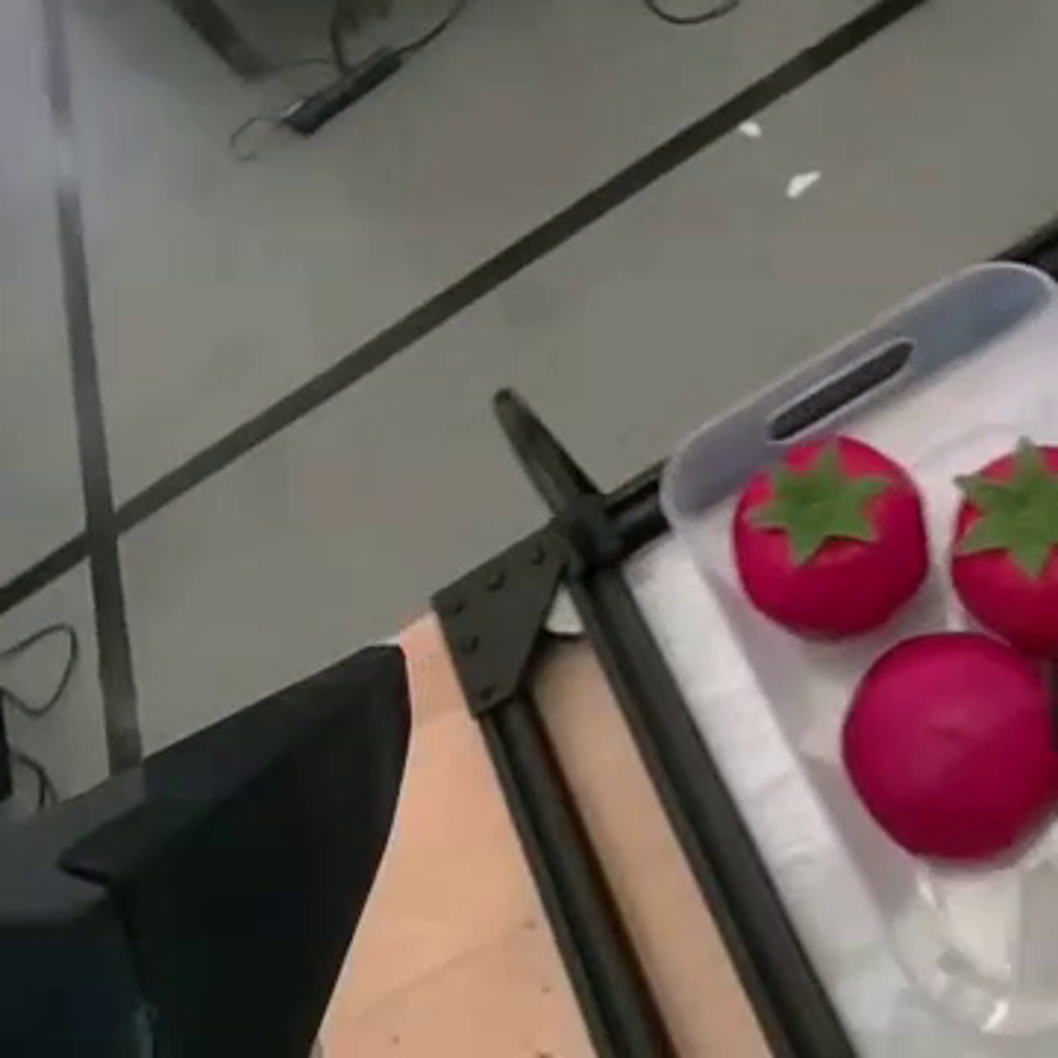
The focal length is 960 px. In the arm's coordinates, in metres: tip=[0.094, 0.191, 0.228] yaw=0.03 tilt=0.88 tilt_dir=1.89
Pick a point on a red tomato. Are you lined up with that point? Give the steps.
Red tomato: at (827, 515)
Going straight down, the gripper lands at: (920, 913)
Error right in the image ≈ -0.007 m
Error up in the image ≈ 0.111 m
Image right, in the arm's axes = (cos(yaw), sin(yaw)) = (cos(0.03), sin(0.03)) = (1.000, 0.030)
Image up, in the arm's axes = (-sin(yaw), cos(yaw)) = (-0.030, 1.000)
Move = error right * image right + error up * image up = -0.007 * (1.000, 0.030) + 0.111 * (-0.030, 1.000) = (-0.010, 0.111) m
Goal = tip + move = (0.094, 0.191) + (-0.010, 0.111) = (0.084, 0.302) m
Length of the move = sqrt((-0.010)^2 + 0.111^2) = 0.111 m
Lined up (within 0.02 m)? 0.111 >= 0.02, so no
